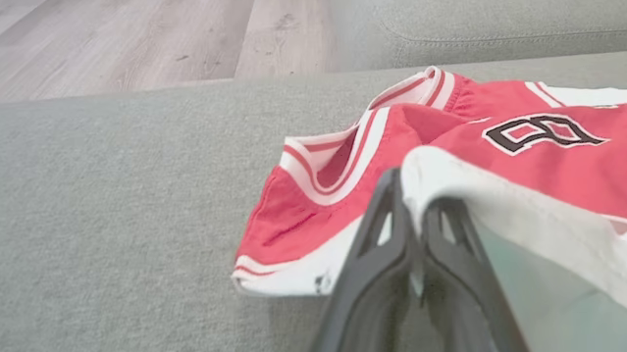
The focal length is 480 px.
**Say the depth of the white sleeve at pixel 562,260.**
~9.8 cm

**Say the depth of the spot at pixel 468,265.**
~7.4 cm

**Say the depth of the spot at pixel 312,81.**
~39.3 cm

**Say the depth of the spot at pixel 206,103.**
~37.5 cm

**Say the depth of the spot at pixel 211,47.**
~139.2 cm

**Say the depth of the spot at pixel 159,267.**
~23.8 cm

